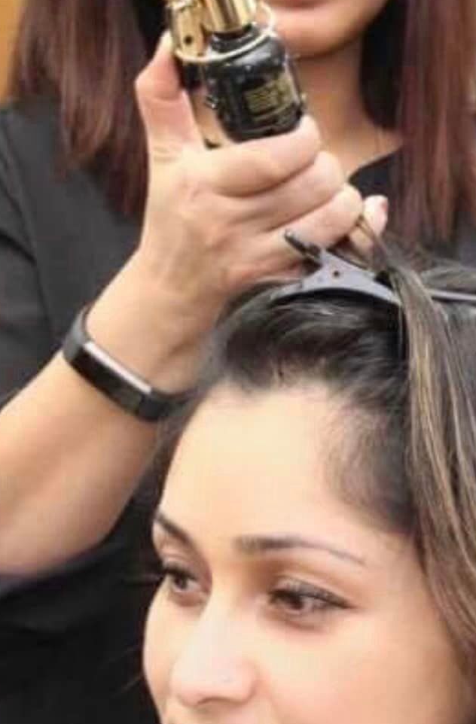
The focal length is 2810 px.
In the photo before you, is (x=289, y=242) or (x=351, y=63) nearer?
(x=289, y=242)

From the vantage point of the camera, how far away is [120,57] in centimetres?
167

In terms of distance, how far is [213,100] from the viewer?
1.42 m

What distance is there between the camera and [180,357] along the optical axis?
1.48m

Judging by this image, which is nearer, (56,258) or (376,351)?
(376,351)

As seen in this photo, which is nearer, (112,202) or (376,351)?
(376,351)

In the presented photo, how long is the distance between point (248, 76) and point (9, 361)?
1.09 ft

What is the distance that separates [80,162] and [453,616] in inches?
19.4

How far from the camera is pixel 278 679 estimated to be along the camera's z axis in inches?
50.1

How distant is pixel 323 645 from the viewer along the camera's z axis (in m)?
1.28

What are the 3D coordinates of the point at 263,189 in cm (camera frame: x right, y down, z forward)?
(1, -9, 142)

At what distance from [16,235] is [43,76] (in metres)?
0.11

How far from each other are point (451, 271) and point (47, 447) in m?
0.25

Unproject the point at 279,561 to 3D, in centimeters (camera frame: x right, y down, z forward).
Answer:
(2, 9, 129)

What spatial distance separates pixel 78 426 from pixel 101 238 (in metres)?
0.21

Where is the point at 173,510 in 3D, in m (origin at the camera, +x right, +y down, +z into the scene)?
(-0.03, 0.07, 1.34)

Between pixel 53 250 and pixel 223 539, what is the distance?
1.36 ft

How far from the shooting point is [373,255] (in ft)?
4.75

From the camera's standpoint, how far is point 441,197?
1.69m

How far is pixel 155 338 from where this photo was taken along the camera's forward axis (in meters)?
1.47

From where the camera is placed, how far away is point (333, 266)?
139 cm
